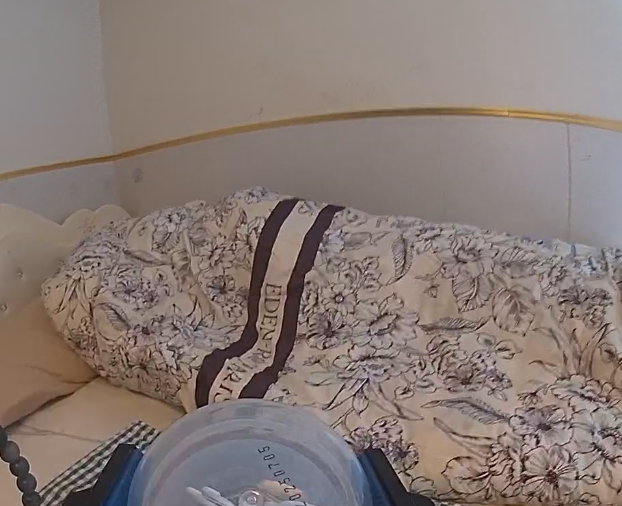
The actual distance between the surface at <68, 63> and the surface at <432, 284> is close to 65.8in.
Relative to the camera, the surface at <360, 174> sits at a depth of 52.0in.
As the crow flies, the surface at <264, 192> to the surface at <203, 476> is 39.8in.
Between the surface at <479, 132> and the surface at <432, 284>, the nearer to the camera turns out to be the surface at <432, 284>.
